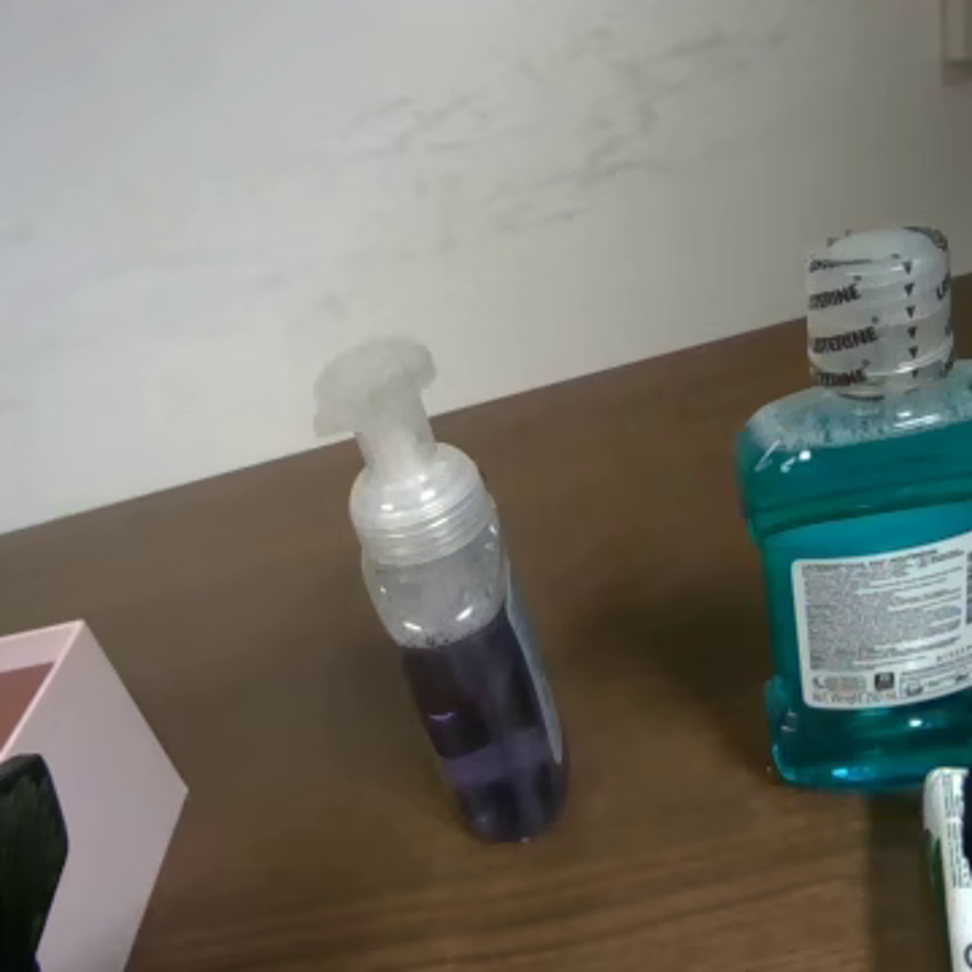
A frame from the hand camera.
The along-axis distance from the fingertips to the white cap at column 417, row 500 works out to 14.8 cm.
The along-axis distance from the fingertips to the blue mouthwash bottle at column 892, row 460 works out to 12.8 cm.
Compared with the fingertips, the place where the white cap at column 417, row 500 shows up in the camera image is higher.
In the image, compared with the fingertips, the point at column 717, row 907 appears lower.
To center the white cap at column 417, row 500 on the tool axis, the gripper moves 1.8 cm left and 3.4 cm down.
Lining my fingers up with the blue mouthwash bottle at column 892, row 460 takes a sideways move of 10.1 cm right.
